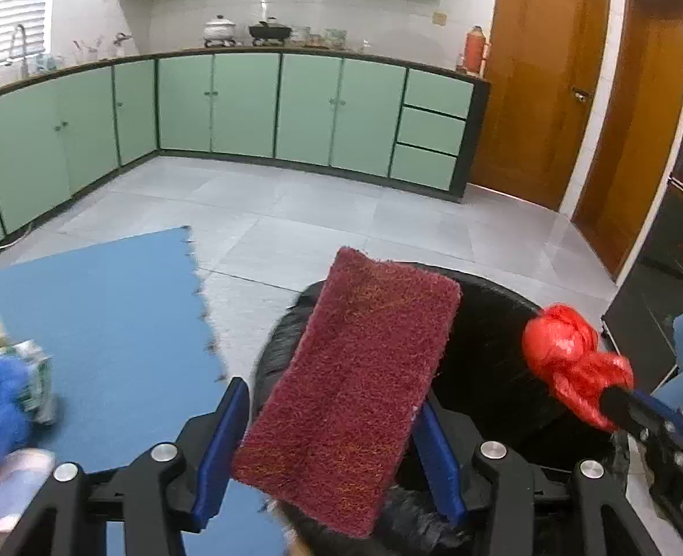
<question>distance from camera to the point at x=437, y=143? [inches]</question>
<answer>72.7 in</answer>
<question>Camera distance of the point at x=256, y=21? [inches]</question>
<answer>79.1 in</answer>
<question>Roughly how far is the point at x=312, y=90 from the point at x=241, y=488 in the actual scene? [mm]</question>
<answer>2027 mm</answer>
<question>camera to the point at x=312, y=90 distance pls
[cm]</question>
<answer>181.6 cm</answer>
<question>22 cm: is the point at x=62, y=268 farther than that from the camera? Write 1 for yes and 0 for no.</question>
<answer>1</answer>
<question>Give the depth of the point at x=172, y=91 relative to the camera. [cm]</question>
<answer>193.1 cm</answer>
